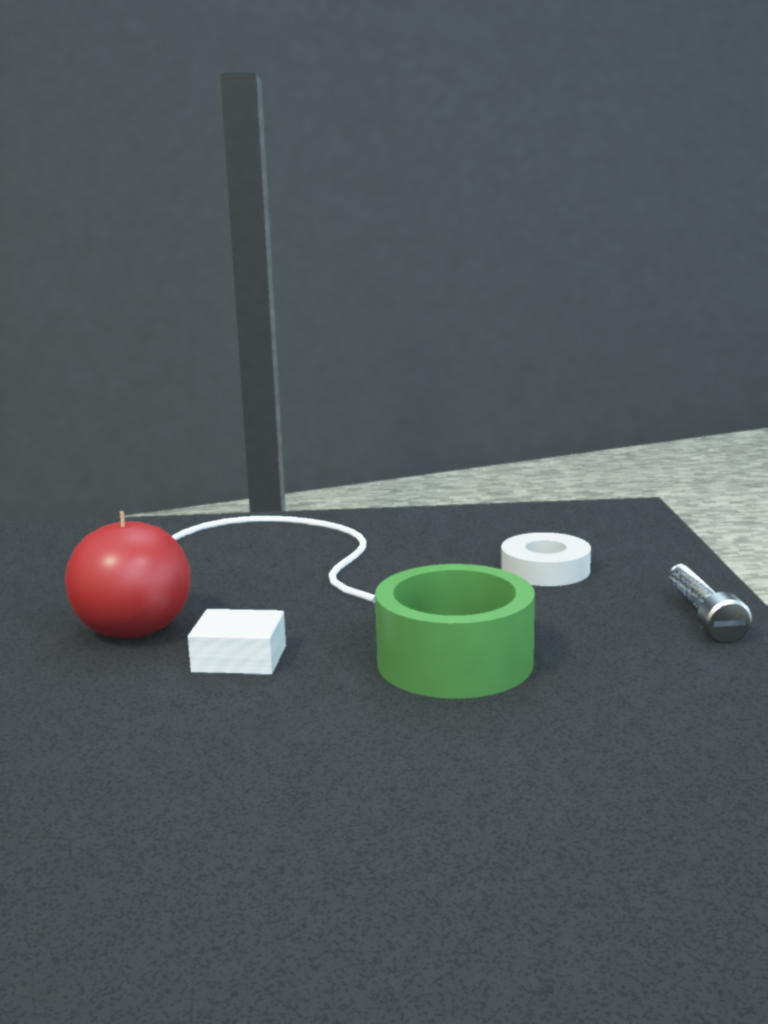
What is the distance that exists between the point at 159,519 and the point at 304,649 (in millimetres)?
328

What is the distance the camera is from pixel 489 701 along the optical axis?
626 millimetres

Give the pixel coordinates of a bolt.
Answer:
(713, 607)

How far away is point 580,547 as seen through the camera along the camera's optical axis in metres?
0.820

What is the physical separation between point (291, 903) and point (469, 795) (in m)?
0.114

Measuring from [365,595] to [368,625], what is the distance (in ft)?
0.149

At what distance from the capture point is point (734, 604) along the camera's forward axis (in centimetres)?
68.3

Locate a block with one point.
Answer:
(237,641)

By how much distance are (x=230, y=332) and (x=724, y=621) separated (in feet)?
9.409

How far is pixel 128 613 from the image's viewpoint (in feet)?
2.270

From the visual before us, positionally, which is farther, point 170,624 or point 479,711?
point 170,624

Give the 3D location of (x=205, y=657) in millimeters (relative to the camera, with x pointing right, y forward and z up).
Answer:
(-111, 668, -91)

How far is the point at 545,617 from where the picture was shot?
74.1 cm

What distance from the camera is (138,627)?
702 mm

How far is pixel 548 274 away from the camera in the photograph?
3.772m

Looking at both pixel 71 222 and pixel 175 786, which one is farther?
pixel 71 222

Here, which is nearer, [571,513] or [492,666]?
[492,666]

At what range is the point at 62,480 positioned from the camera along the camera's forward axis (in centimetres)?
332.4

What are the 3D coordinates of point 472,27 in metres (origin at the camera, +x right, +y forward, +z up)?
(0.283, 3.430, 1.551)
